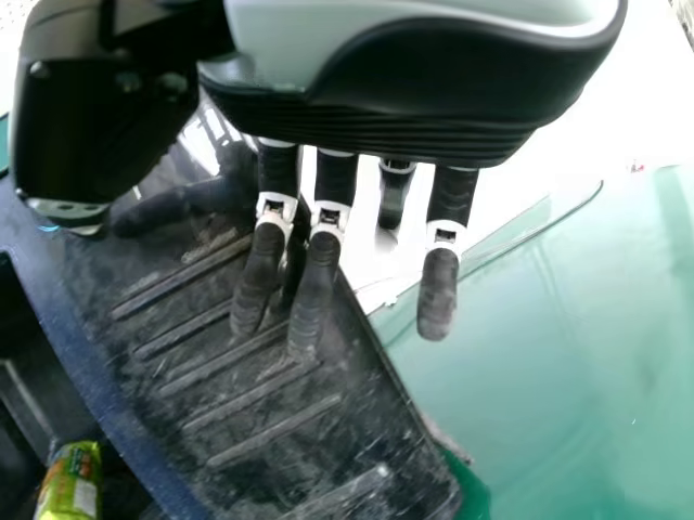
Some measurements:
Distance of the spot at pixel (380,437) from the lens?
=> around 0.151 m
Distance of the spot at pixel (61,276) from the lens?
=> around 0.126 m
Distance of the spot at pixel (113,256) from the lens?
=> around 0.131 m
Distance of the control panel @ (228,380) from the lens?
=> around 0.139 m
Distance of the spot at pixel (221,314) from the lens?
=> around 0.140 m
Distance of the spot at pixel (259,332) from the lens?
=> around 0.143 m
